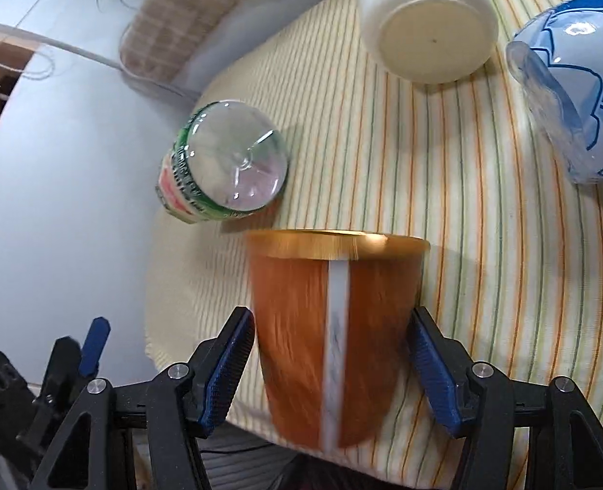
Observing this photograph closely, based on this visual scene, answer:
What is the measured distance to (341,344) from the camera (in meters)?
0.09

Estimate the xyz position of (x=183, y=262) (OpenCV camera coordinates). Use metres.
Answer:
(-0.141, 0.022, 0.336)

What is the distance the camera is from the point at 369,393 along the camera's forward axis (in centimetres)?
9.7

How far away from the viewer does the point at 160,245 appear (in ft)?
1.38

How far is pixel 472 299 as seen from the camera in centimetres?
10.9

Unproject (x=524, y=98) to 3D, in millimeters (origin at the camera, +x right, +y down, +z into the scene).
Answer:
(105, -70, 99)

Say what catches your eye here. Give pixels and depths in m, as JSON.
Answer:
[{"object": "orange paper cup", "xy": [334, 339], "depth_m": 0.087}]

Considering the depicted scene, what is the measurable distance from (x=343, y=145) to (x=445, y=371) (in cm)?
15.1

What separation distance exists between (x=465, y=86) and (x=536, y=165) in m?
0.06

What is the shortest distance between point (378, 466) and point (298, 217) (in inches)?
6.32

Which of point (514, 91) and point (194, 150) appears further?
point (194, 150)

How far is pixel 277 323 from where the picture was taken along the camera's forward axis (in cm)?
9.5

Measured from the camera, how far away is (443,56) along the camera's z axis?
4.32 inches

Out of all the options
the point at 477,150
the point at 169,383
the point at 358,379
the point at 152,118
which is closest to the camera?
the point at 169,383

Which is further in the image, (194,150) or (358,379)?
(194,150)

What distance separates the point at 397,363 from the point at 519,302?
55 millimetres

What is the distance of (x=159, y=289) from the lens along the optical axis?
15.40 inches

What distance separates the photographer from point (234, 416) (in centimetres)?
22.0
